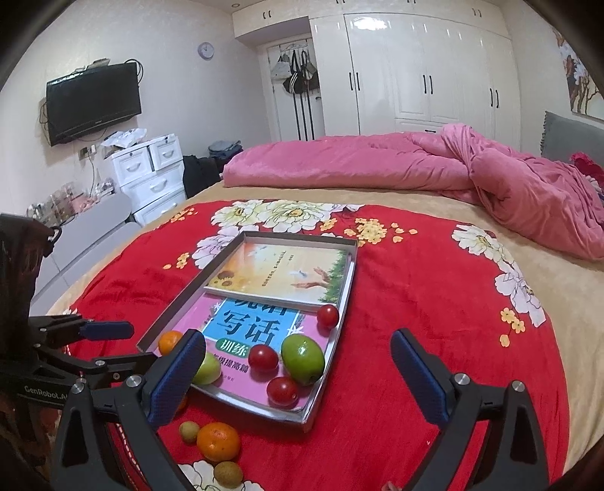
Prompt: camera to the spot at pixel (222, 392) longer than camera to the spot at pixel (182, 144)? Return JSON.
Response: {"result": false}

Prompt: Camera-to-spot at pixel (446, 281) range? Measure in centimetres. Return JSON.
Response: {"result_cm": 29.0}

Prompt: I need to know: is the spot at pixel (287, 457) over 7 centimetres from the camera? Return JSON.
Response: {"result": true}

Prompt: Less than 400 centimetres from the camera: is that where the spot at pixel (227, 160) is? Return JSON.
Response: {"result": true}

